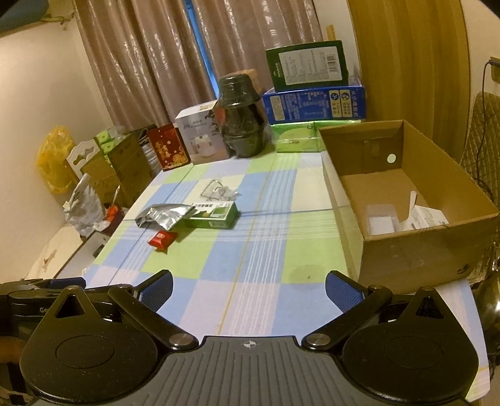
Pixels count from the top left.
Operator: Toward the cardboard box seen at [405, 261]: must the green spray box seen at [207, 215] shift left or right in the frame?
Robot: right
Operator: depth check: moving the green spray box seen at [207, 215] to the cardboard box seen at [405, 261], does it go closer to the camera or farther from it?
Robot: closer
